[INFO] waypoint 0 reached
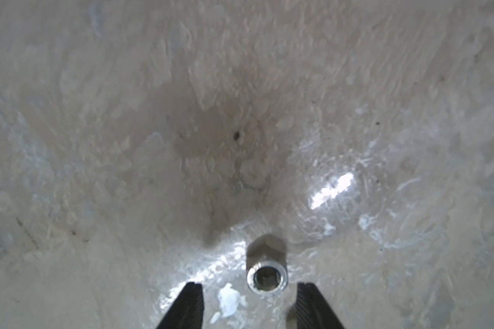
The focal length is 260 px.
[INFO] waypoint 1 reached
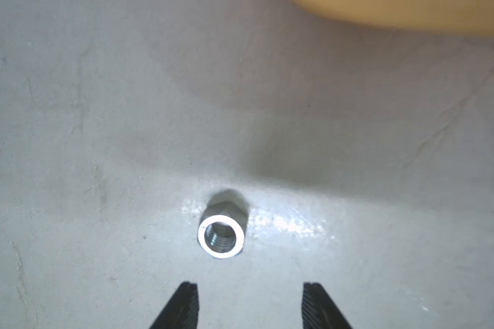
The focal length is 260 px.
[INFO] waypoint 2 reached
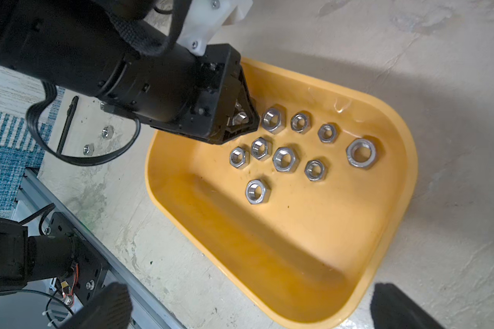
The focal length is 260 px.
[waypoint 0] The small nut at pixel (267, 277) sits 2cm from the gripper's fingertips.
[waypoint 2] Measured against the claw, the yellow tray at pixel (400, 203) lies right.
